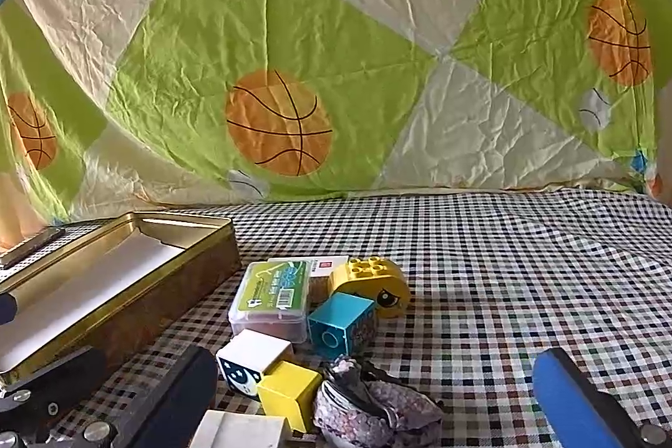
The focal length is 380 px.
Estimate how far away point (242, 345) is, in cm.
22.1
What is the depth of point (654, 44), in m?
0.45
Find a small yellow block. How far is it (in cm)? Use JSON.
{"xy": [289, 394], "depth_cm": 18.5}
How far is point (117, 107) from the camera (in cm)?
49.3
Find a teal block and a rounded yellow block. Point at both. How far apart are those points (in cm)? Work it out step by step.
Teal block: pixel (342, 325), depth ≈ 23.8 cm
Rounded yellow block: pixel (373, 281), depth ≈ 28.2 cm
Gap across the image ≈ 3.0 cm
Depth gap = 28.2 - 23.8 = 4.4 cm
Straight-line distance = √(gap across the image² + depth gap²) = √(3.0² + 4.4²) = 5.3 cm
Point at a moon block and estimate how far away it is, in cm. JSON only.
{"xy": [251, 362], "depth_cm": 20.5}
